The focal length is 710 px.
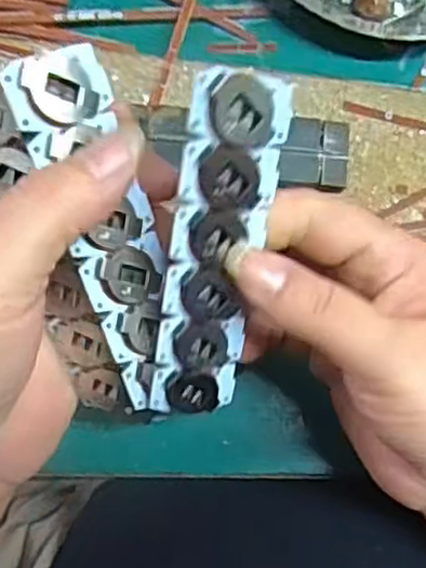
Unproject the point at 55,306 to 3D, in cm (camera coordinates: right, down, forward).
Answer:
(-5.0, 0.9, 24.4)

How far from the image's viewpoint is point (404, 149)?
0.312 m

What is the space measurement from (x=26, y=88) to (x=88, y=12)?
0.130 m

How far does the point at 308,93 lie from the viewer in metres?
0.316

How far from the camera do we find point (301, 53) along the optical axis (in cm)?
33.4

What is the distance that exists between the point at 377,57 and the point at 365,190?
0.208ft

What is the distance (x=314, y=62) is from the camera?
334 mm

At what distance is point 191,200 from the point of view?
0.215 metres

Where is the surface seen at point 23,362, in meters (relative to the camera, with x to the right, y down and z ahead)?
(-0.054, 0.023, 0.213)

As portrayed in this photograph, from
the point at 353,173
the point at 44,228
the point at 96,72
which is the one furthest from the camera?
the point at 353,173

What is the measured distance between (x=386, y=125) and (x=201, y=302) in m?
0.137

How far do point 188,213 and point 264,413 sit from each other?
112 mm

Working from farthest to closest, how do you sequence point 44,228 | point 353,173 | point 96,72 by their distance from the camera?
point 353,173 > point 96,72 > point 44,228

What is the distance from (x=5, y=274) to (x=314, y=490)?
154 mm

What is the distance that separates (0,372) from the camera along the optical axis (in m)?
0.207

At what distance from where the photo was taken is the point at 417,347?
0.669ft

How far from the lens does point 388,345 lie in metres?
0.205

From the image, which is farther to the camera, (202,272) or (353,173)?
(353,173)

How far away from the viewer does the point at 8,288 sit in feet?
0.658

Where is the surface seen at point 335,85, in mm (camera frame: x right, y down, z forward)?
(52, -80, 317)

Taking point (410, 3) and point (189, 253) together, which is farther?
point (410, 3)

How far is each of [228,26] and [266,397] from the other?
15.9 centimetres
